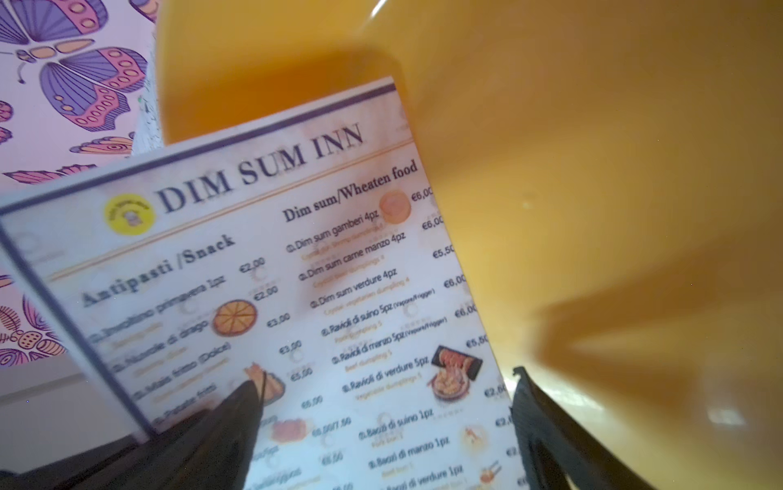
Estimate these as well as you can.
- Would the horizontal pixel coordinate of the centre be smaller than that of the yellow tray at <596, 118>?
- yes
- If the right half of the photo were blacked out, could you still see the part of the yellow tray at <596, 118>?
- no
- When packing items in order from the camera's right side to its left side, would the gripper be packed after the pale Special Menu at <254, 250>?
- no
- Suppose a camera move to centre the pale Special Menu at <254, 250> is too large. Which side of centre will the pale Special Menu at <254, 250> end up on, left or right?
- right
